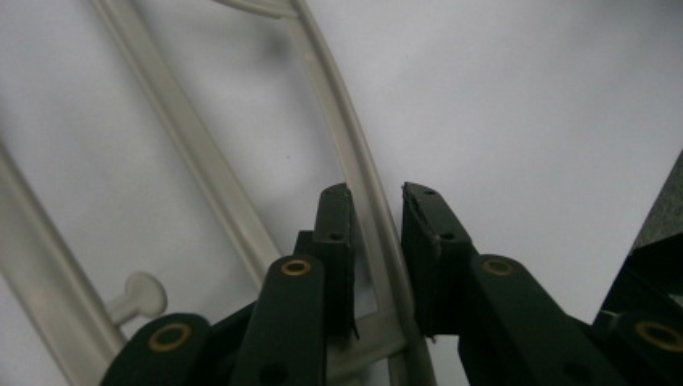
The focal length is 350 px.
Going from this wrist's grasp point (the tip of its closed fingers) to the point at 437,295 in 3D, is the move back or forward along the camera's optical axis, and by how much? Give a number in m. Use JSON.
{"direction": "back", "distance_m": 0.040}

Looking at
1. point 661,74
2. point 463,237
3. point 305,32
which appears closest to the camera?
point 463,237

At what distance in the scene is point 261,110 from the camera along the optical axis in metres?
0.12

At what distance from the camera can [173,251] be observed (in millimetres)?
90

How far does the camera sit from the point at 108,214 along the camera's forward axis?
9.1 cm

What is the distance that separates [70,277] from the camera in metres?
0.09

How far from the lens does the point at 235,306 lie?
90mm

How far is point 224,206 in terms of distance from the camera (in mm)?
85

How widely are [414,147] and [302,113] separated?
0.04 metres

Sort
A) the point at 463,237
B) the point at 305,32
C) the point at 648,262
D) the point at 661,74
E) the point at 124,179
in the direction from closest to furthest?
the point at 463,237, the point at 124,179, the point at 305,32, the point at 661,74, the point at 648,262

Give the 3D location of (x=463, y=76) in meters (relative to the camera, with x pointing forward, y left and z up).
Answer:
(0.137, -0.048, 0.046)

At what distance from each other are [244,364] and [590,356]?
4.7cm

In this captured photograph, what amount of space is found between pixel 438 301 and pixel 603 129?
0.11 metres

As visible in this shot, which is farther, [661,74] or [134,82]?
[661,74]

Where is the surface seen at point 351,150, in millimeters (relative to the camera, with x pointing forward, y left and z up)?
(98, -3, 12)

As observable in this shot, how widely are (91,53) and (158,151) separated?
57 mm

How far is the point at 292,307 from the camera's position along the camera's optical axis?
0.06m

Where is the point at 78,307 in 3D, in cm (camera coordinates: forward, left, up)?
(8.3, 6.3, -2.8)

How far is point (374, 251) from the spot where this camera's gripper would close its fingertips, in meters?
0.02

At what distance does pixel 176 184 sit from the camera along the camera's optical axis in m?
0.09

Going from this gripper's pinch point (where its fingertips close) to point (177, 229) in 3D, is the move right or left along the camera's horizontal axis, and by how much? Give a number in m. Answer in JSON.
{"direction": "left", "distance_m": 0.053}

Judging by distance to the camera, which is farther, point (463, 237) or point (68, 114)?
point (68, 114)

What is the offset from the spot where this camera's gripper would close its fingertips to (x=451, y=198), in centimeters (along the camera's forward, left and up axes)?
(0.9, -2.9, 0.6)

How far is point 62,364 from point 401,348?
77 millimetres

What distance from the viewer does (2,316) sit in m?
0.08

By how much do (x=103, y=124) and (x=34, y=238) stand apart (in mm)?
34

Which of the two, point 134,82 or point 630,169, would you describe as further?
point 630,169
